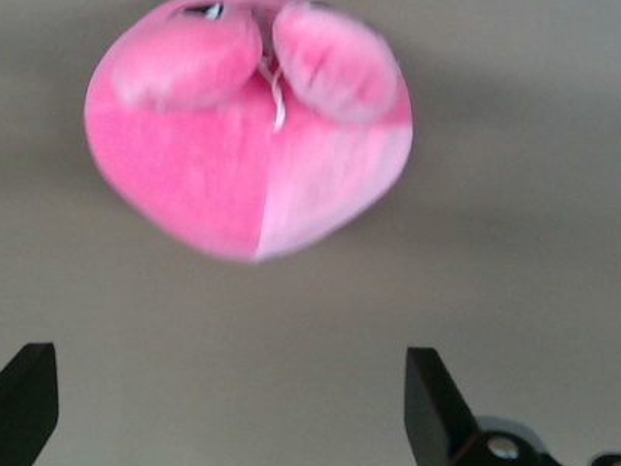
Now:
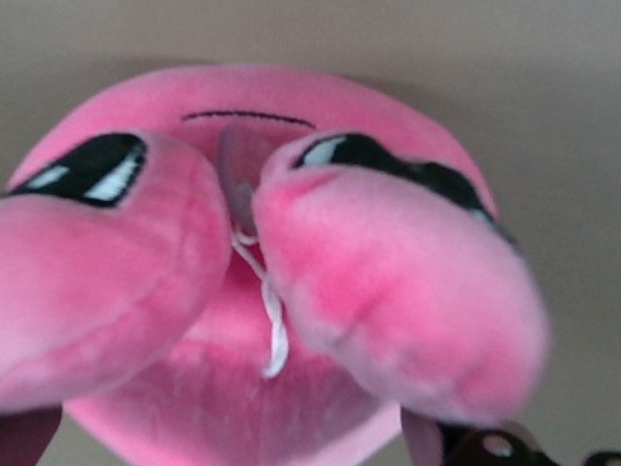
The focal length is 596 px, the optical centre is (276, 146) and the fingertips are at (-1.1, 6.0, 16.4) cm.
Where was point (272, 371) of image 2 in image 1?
[277, 124]
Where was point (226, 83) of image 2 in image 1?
out of view
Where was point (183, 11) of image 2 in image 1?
out of view
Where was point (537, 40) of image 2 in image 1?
out of view
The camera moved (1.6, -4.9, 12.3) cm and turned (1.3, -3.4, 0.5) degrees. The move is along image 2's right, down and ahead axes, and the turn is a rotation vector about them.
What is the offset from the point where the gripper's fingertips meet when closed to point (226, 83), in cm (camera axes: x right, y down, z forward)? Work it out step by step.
Match in image 1: out of view, so can't triangulate
Depth ≈ 23.6 cm
Right of the camera = (x - centre x) × depth / focal length = (226 - 276) × 23.6 / 596 = -2.0 cm
Down from the camera = (y - centre y) × depth / focal length = (83 - 146) × 23.6 / 596 = -2.5 cm
From the fingertips = (right, down, depth) - fingertips = (-2.0, -2.5, 23.6) - (-1.1, 6.0, 16.4) = (-0.9, -8.5, 7.2) cm
Between the fingers? no
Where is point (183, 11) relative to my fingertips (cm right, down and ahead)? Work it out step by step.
Match in image 1: out of view, so can't triangulate
Depth ≈ 25.7 cm
Right of the camera = (x - centre x) × depth / focal length = (183 - 276) × 25.7 / 596 = -4.0 cm
Down from the camera = (y - centre y) × depth / focal length = (11 - 146) × 25.7 / 596 = -5.8 cm
From the fingertips = (right, down, depth) - fingertips = (-4.0, -5.8, 25.7) - (-1.1, 6.0, 16.4) = (-2.9, -11.8, 9.3) cm
Between the fingers? no
